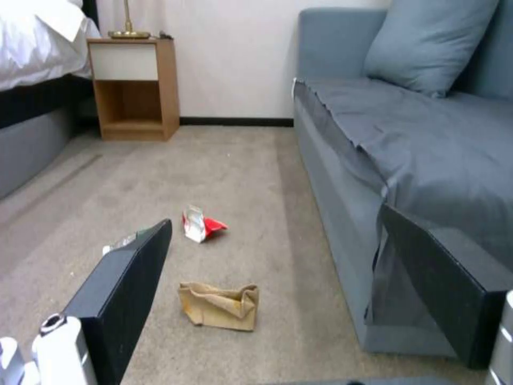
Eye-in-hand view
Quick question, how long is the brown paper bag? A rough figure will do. Roughly 17 cm.
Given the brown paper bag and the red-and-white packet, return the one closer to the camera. The brown paper bag, by the look of it.
